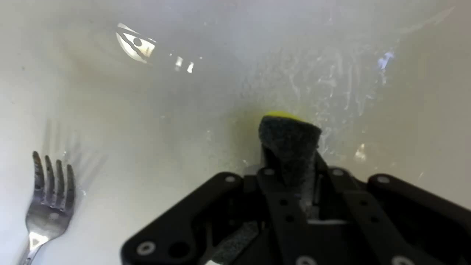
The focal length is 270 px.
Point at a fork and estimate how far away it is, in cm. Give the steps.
Location: (49, 214)
Edge pixels: (28, 208), (72, 213)
Apparent size = √((72 - 28)² + (213 - 208)²) = 44 px
Real size ≈ 2.8 cm
Distance = focal length · real size / apparent size = 270 · 2.8 / 44 = 17.2 cm
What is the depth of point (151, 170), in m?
0.179
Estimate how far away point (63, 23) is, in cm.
15.4
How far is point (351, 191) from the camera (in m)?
0.105
